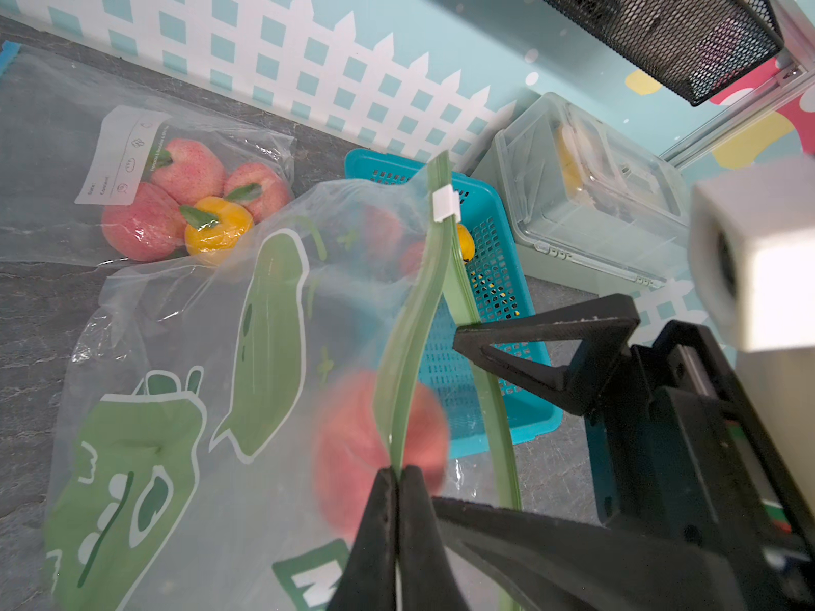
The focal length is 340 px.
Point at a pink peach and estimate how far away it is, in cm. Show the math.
Location: (190, 179)
Endpoints: (172, 196), (209, 149)
Span in pixels = √((209 - 172)² + (196 - 149)²) = 60 px
True span ≈ 6.7 cm
Distance = focal length · true span / span in pixels = 340 · 6.7 / 60 = 38.0 cm
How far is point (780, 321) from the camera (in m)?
0.072
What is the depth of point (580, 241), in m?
0.556
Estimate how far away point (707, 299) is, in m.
0.086
